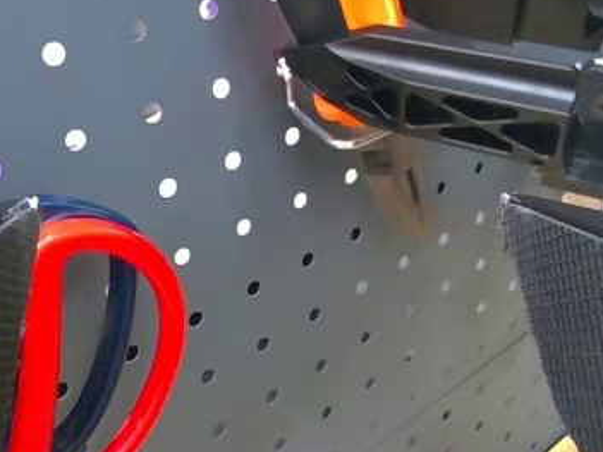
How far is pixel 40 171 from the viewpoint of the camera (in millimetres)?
160

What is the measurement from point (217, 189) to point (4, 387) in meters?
0.12

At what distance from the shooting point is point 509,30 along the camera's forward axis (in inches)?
8.08

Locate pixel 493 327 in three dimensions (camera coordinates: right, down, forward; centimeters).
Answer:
(9.0, 4.7, 34.2)

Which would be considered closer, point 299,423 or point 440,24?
point 440,24

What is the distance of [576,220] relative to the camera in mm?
93

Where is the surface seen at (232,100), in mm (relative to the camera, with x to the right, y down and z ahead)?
(-20, -36, 193)

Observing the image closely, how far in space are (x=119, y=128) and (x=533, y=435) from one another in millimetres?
332

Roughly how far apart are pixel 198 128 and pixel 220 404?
10.0 cm

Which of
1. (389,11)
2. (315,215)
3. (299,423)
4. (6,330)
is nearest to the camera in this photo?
(6,330)

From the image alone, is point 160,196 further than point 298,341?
No

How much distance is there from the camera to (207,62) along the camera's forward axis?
0.599ft

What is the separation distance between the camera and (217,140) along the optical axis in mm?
194

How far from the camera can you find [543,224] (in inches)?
3.93

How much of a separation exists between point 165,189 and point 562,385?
12.0 centimetres

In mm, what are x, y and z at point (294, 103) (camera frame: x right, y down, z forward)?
(-2, -36, 201)

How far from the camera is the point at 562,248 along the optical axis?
95 millimetres

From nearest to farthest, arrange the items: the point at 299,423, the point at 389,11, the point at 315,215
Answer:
1. the point at 389,11
2. the point at 315,215
3. the point at 299,423

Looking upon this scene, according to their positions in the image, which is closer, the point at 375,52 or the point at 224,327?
the point at 375,52

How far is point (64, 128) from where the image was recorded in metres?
0.16

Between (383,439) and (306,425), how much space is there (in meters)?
0.06

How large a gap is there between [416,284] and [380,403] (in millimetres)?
54

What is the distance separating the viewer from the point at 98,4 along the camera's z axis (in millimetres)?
157
